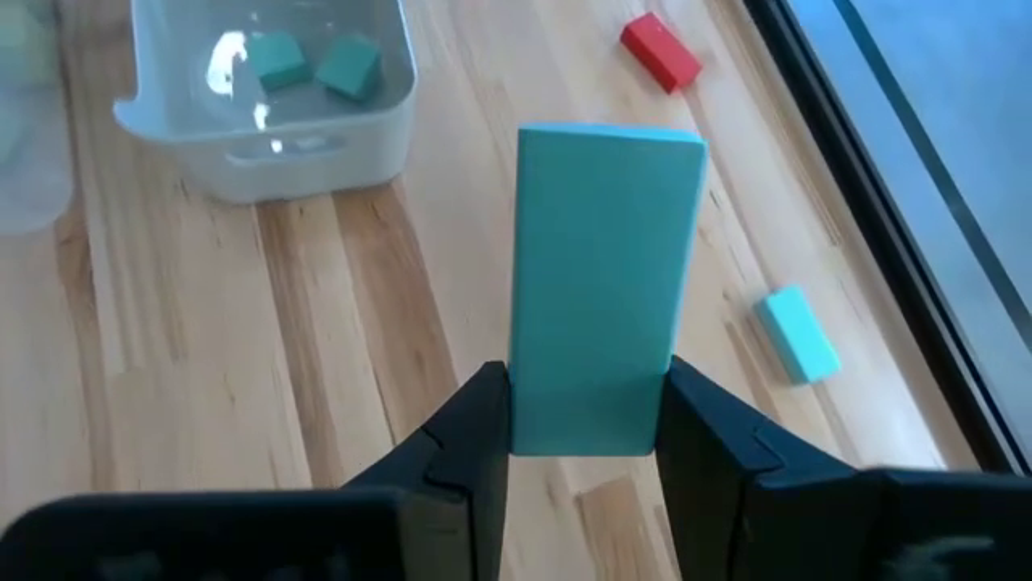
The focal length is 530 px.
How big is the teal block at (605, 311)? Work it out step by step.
True span ≈ 5.7 cm
Edges: (599, 454), (613, 128)
Span in pixels = sqrt((613 - 599)^2 + (454 - 128)^2) = 326 px
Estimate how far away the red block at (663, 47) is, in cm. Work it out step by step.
True span ≈ 3.0 cm
Edges: (645, 66), (674, 38)
Span in pixels = sqrt((674 - 645)^2 + (66 - 38)^2) = 40 px
Depth = focal length * true span / span in pixels = 530 * 3.0 / 40 = 39.8 cm
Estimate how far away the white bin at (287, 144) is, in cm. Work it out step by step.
True span ≈ 13.7 cm
Edges: (133, 101), (411, 101)
Span in pixels = 411 - 133 = 278 px
Depth = focal length * true span / span in pixels = 530 * 13.7 / 278 = 26.1 cm
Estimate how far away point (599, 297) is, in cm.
8.7
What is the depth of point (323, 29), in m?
0.356
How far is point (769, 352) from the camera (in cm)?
35.0
